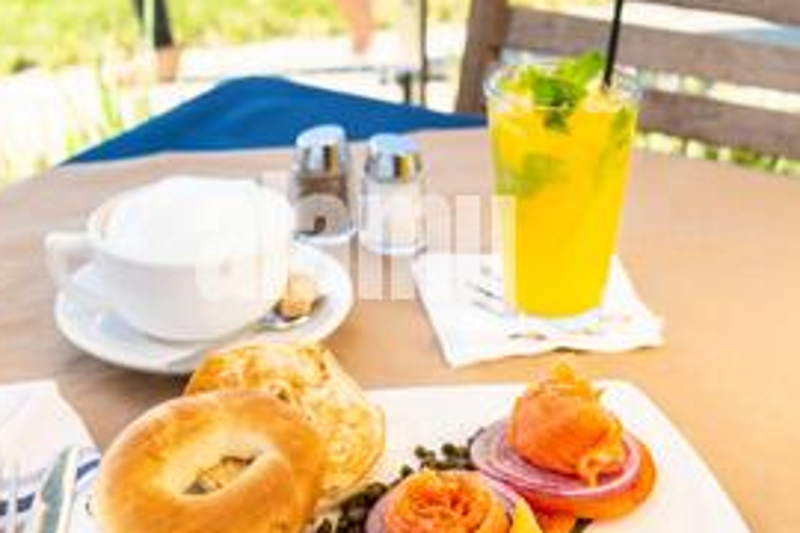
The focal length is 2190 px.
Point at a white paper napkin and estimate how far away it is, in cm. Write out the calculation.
Location: (517, 333)
Edge pixels: (425, 303), (662, 333)
Size in pixels = sqrt((662 - 425)^2 + (333 - 303)^2) = 239 px
Real size: about 13.3 cm
Distance = focal length * real size / size in pixels = 2190 * 13.3 / 239 = 121.9 cm
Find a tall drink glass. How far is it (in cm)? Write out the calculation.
Location: (558, 176)
Edge pixels: (555, 315), (561, 60)
Size in pixels = sqrt((561 - 555)^2 + (315 - 60)^2) = 255 px
Real size: about 14.3 cm
Distance = focal length * real size / size in pixels = 2190 * 14.3 / 255 = 122.8 cm
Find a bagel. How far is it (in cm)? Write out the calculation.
Location: (211, 481)
Edge pixels: (96, 513), (324, 451)
Size in pixels = sqrt((324 - 96)^2 + (513 - 451)^2) = 236 px
Real size: about 10.8 cm
Distance = focal length * real size / size in pixels = 2190 * 10.8 / 236 = 100.2 cm
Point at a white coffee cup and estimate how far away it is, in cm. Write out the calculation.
Location: (179, 256)
Edge pixels: (51, 267), (288, 247)
Size in pixels = sqrt((288 - 51)^2 + (267 - 247)^2) = 238 px
Real size: about 12.6 cm
Distance = focal length * real size / size in pixels = 2190 * 12.6 / 238 = 115.9 cm
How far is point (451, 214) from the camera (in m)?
1.353
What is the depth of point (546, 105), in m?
1.211
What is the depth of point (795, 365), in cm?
117.2
